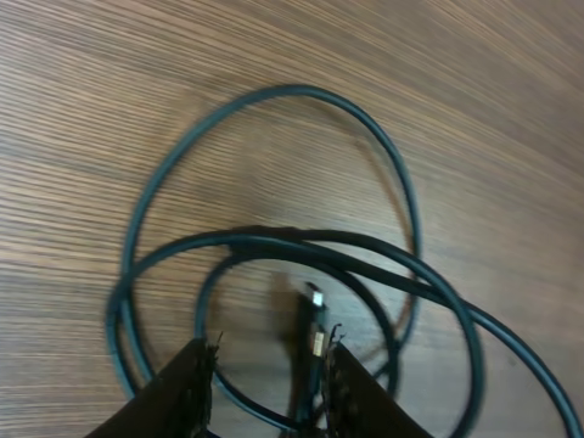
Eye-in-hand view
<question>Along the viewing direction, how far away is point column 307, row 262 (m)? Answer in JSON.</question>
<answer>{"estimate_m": 0.226}</answer>
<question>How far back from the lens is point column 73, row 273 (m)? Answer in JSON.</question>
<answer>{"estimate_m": 0.175}</answer>
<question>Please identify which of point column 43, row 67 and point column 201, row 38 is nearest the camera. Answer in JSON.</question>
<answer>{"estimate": "point column 43, row 67"}</answer>
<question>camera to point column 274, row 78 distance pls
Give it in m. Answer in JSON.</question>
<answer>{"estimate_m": 0.212}</answer>
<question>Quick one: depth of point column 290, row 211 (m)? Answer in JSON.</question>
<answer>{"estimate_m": 0.225}</answer>
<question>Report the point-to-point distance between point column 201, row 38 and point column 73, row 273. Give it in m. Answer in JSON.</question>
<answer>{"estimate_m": 0.127}</answer>
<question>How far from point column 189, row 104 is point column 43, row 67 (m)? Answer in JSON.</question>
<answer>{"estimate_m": 0.063}</answer>
